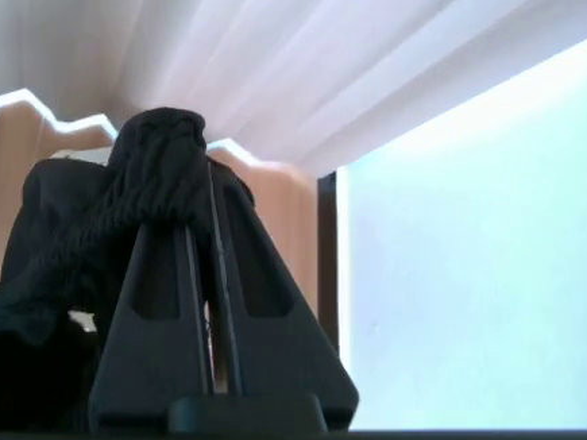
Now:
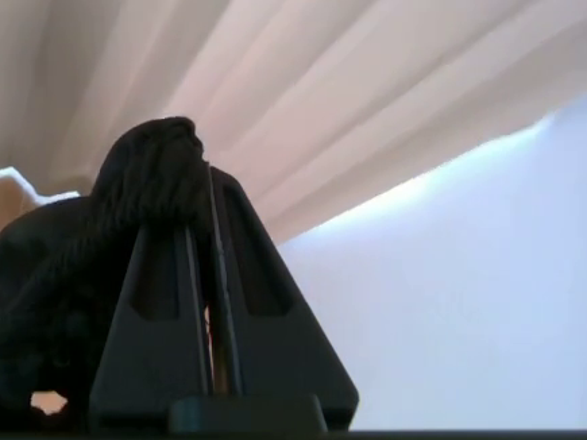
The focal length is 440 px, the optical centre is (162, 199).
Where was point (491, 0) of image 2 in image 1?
out of view
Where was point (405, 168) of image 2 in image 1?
[557, 35]
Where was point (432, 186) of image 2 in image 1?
out of view
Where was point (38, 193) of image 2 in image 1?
[58, 119]
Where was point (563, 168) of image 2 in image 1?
out of view
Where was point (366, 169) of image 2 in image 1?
[492, 44]
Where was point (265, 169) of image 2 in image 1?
[345, 57]
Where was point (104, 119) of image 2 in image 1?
[129, 2]
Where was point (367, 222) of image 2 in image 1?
[484, 120]
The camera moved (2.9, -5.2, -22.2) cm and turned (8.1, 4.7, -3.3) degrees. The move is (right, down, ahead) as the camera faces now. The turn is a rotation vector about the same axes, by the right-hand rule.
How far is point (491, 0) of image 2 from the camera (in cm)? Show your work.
In image 1: out of view, so can't triangulate
Depth by eye ~ 61.6 cm
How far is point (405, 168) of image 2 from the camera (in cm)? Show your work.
In image 1: (557, 35)
Lens distortion: too large to triangulate
Depth by eye ~ 99.1 cm
